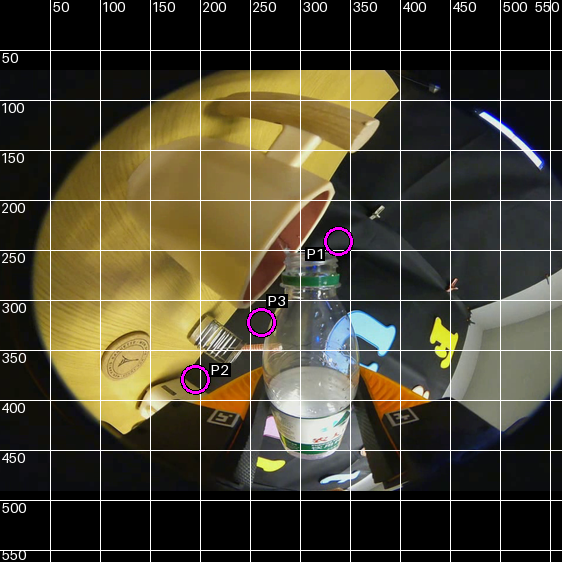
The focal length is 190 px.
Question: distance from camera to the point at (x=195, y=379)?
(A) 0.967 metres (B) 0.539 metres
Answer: B

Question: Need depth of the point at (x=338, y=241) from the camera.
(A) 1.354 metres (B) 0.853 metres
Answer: B

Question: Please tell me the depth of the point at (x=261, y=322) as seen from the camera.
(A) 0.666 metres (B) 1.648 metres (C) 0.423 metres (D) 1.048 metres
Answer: A

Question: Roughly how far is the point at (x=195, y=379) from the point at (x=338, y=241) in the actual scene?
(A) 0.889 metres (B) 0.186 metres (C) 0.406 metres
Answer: A

